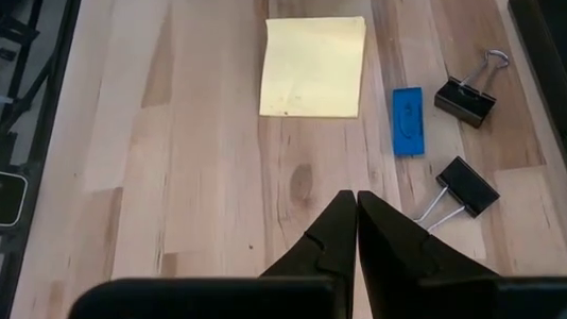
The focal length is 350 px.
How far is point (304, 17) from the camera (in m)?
0.288
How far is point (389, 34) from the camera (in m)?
0.261
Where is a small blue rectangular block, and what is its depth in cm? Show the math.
Pixel: (407, 100)
Opposite edges: (392, 122), (422, 121)
Size in the image = √((422 - 392)² + (122 - 121)²) = 30 px
Actual size ≈ 2.0 cm
Depth = focal length · actual size / size in the image = 350 · 2.0 / 30 = 23.3 cm
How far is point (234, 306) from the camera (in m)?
0.035
